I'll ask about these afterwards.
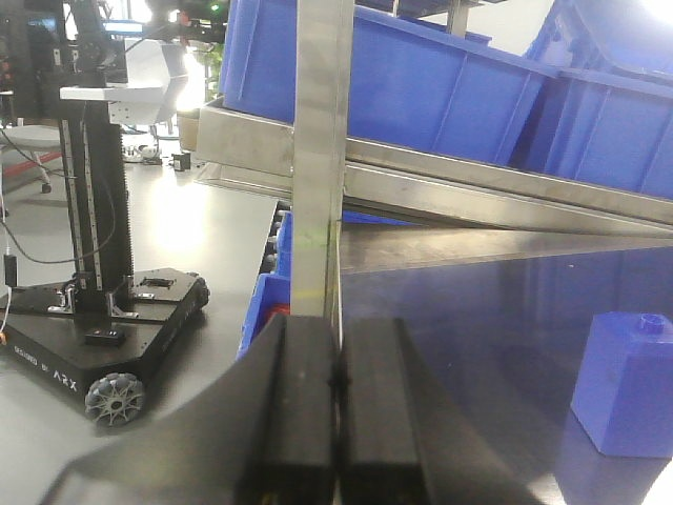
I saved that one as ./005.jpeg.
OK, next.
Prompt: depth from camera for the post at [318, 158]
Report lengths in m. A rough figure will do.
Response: 0.63 meters

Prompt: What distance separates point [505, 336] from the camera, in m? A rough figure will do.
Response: 0.42 meters

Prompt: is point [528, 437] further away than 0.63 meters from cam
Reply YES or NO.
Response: NO

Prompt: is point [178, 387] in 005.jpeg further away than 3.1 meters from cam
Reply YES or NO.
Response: NO

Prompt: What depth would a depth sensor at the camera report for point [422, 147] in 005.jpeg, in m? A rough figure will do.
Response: 0.75 meters

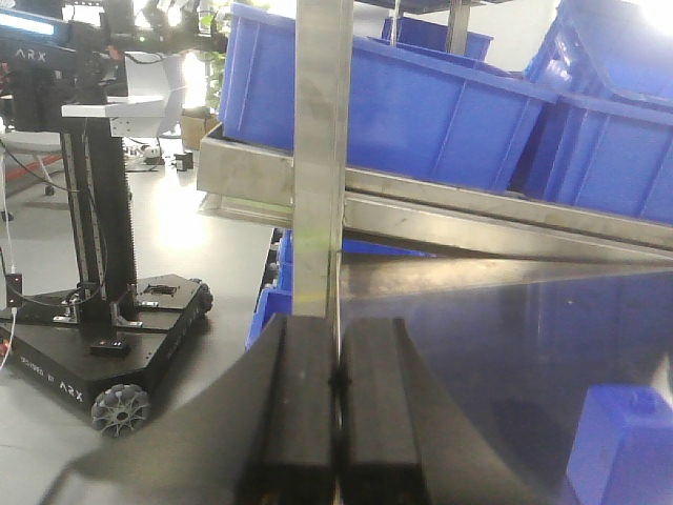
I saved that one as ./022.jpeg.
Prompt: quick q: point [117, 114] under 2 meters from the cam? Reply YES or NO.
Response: YES

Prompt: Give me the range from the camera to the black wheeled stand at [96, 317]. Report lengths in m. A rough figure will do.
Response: 1.59 meters

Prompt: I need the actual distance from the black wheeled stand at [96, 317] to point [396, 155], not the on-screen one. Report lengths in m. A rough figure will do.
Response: 1.23 meters

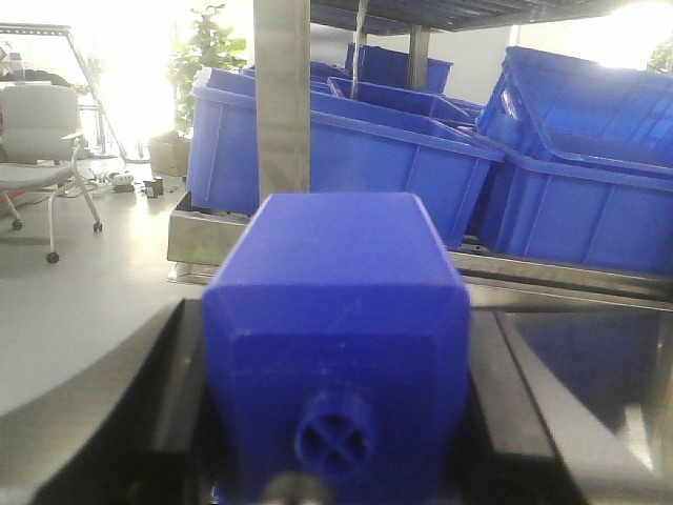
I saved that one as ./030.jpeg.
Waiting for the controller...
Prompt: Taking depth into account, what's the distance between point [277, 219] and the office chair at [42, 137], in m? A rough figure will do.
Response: 3.06 meters

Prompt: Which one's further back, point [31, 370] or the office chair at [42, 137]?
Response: The office chair at [42, 137]

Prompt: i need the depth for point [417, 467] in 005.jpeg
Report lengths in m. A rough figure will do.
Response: 0.07 meters

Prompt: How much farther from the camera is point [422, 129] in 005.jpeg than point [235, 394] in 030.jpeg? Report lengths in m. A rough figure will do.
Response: 0.66 meters

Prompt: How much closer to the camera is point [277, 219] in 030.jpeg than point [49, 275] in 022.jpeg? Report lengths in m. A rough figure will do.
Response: 1.92 meters

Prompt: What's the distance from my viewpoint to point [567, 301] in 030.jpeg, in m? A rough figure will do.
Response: 0.76 meters

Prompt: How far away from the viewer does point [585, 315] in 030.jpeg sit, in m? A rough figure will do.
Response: 0.74 meters

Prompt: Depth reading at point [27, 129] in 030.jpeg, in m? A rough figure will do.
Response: 2.74 meters

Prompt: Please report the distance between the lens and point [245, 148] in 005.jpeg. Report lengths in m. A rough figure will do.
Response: 0.67 meters

